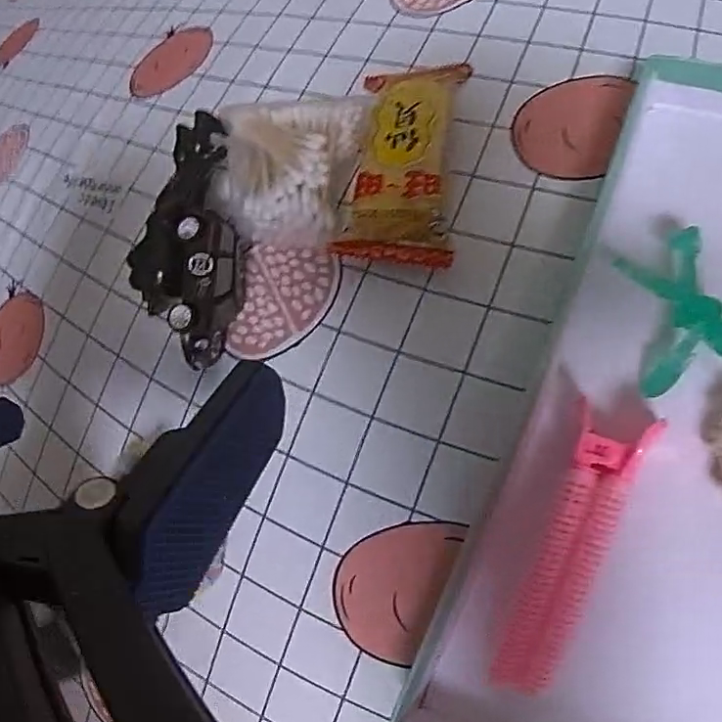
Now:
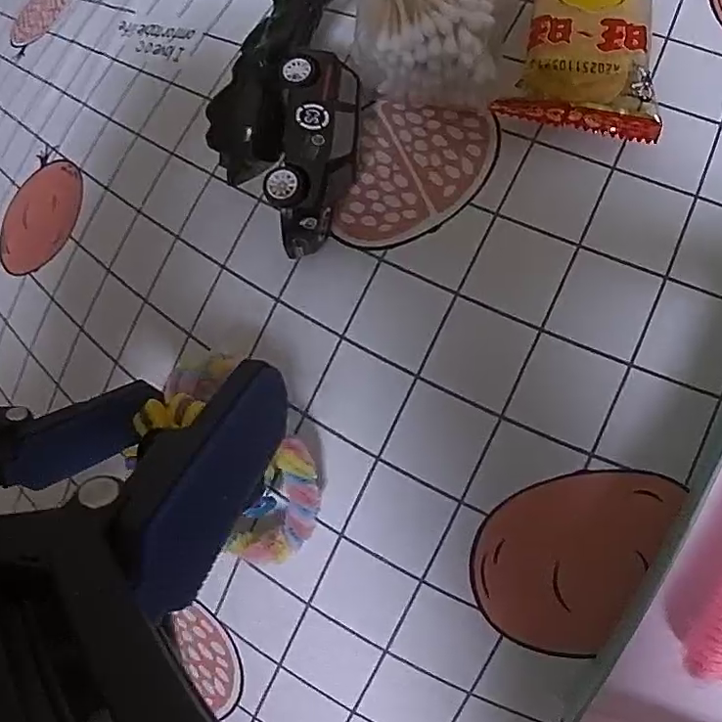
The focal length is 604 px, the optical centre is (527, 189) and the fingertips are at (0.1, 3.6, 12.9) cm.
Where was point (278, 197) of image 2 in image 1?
[178, 326]
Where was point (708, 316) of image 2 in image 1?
[497, 401]
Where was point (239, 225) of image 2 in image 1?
[161, 345]
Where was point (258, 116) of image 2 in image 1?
[166, 262]
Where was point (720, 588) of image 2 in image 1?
[510, 610]
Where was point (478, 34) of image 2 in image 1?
[316, 193]
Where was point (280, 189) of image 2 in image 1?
[179, 320]
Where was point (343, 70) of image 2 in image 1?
[223, 225]
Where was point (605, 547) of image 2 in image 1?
[426, 580]
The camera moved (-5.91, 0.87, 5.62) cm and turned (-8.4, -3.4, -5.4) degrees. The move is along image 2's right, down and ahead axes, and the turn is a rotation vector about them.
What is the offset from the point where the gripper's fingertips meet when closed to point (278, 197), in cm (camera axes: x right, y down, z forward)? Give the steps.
Same point in image 1: (178, 326)
Lens distortion: too large to triangulate
Estimated depth ≈ 17.3 cm
Right of the camera ≈ -7.6 cm
Down from the camera ≈ 0.2 cm
From the fingertips = (right, down, depth) − fingertips = (-7.6, 0.2, 17.3) − (0.1, 3.6, 12.9) = (-7.7, -3.4, 4.4) cm
Would the fingertips close on that exact spot? no
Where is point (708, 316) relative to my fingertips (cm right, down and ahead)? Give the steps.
Same point in image 1: (497, 401)
Lens distortion: small
Corrected for the turn = (497, 401) rotated by (8.4, 3.4, 5.4) degrees = (518, 304)
Parallax in x = 518 − 708 = -190 px
Pixels from centre = 518 − 527 = -9 px
Depth = (focal length × move right − pixels from centre × move ahead) / parallax = (604 × (-5.91) − (-9) × 5.62) / (-190) = (-3569.64 − (-50.58)) / (-190) = -3519.06 / (-190) = 18.5 cm
Right of the camera ≈ 5.8 cm
Down from the camera ≈ 4.1 cm
From the fingertips = (right, down, depth) − fingertips = (5.8, 4.1, 18.5) − (0.1, 3.6, 12.9) = (5.7, 0.5, 5.6) cm
Would the fingertips close on that exact spot? no
